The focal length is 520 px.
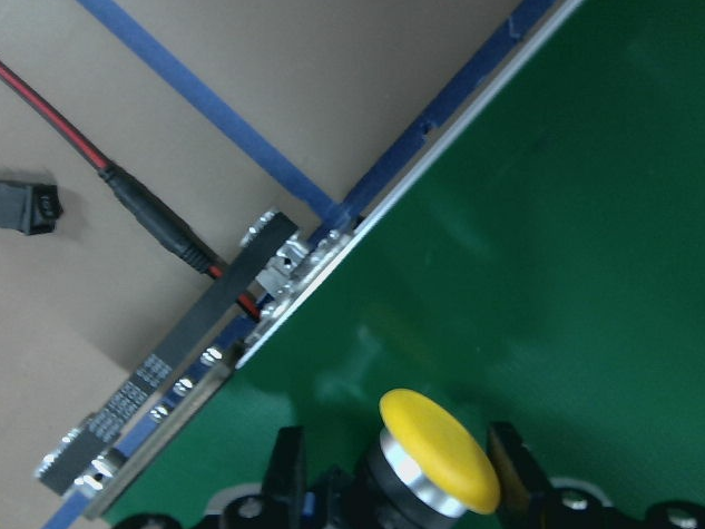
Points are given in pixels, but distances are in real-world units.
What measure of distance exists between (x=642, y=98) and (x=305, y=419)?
0.139 meters

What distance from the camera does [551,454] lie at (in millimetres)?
167

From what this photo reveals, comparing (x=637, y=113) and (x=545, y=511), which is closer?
(x=545, y=511)

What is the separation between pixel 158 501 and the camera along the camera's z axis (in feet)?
0.576

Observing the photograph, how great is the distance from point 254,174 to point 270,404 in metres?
0.102

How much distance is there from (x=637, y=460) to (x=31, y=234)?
0.803 ft

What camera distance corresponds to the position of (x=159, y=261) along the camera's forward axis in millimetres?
231

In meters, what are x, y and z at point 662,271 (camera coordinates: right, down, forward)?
(0.093, 0.002, 0.155)

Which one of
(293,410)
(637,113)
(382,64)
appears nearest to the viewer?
(637,113)

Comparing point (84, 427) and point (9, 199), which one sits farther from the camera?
point (9, 199)

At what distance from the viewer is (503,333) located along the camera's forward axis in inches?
6.30

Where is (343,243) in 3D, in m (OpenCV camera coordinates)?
(-0.003, -0.007, 0.161)

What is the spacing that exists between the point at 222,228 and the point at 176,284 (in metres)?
0.034

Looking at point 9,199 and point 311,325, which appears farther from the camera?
point 9,199

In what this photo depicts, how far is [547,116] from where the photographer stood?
147mm

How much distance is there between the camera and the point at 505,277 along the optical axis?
15.7 cm

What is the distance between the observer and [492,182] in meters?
0.151

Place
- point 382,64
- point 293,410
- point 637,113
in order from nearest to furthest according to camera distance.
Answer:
point 637,113 < point 293,410 < point 382,64

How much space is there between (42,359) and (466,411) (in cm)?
19.6

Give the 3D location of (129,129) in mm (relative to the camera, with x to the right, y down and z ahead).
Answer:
(-94, -57, 219)

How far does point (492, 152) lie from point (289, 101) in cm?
10.1

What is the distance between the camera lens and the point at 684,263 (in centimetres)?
15.4

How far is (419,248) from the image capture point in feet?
0.511
